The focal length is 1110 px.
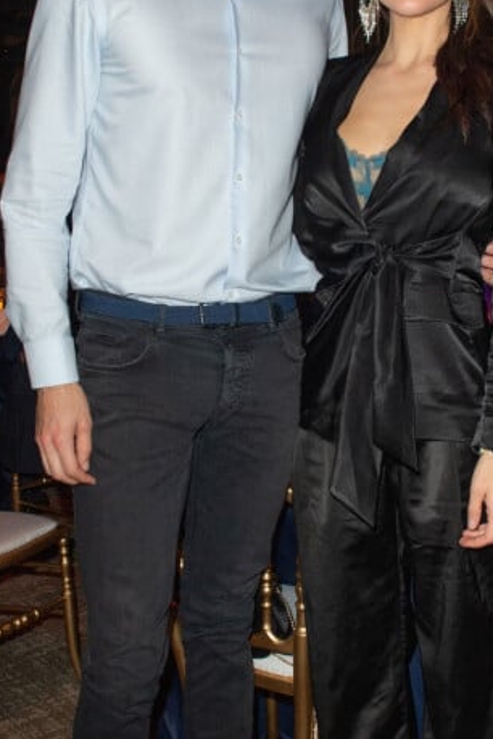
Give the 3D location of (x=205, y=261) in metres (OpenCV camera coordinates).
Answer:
(-0.06, -0.16, 1.64)

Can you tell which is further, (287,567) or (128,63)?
(287,567)

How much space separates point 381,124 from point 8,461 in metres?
2.06

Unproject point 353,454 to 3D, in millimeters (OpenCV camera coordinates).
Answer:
(154, 122, 1591)

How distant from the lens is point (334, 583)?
5.45 ft

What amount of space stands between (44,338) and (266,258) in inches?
14.3

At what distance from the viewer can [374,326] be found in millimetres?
1574

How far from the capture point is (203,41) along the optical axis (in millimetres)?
1632

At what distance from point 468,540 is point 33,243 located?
2.47ft

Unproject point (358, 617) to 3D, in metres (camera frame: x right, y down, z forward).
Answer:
(0.17, 0.37, 1.67)

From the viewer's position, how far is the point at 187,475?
1712 mm

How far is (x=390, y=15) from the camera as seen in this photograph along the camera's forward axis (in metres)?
1.75

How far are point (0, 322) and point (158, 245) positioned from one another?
2.10 meters

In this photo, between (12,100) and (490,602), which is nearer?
(490,602)

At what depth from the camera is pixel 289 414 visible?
1728 mm

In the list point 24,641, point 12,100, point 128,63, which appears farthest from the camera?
point 12,100

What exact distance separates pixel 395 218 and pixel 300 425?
0.36 meters

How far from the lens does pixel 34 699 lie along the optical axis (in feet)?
9.51

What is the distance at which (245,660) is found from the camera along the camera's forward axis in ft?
5.98

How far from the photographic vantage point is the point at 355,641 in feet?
5.50

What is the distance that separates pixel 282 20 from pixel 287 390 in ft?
1.90

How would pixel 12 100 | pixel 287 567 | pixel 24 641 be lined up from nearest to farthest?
pixel 287 567 → pixel 24 641 → pixel 12 100

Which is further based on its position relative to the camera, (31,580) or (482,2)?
(31,580)
